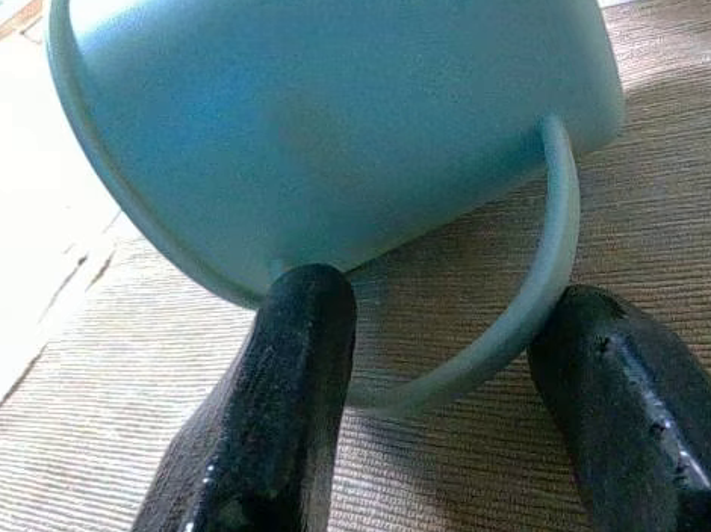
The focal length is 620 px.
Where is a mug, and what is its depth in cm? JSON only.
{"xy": [297, 86], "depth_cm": 9.4}
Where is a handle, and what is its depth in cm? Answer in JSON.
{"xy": [512, 331], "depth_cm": 9.0}
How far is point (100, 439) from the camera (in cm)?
14.6
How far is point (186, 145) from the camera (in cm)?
9.8
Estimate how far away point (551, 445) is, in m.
0.092
